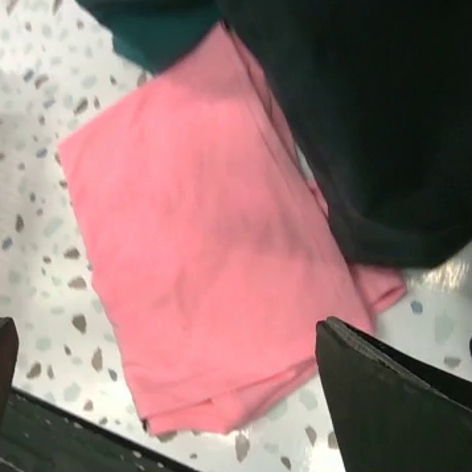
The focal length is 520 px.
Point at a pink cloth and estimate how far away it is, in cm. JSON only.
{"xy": [220, 267], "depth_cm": 42.4}
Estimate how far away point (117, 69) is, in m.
0.533
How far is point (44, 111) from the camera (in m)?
0.570
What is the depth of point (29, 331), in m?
0.521
